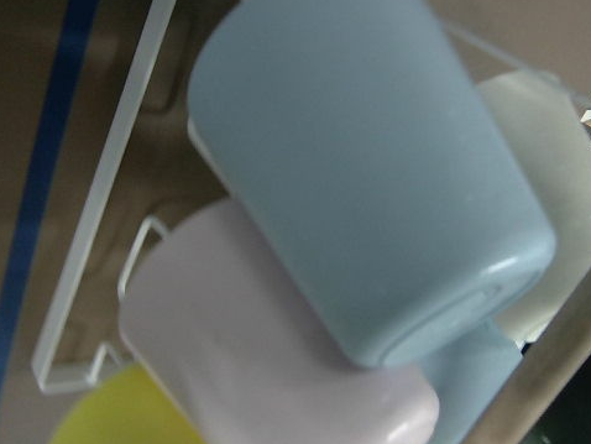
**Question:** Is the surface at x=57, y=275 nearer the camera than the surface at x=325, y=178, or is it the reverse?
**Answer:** the surface at x=325, y=178

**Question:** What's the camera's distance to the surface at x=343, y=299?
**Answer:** about 13.2 centimeters

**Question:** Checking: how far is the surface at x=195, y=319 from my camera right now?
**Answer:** about 15.6 centimeters

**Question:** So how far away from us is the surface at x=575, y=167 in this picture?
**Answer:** about 20.3 centimeters

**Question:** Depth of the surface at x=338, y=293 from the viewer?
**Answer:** about 13.3 centimeters

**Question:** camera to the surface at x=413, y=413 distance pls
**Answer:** about 15.1 centimeters

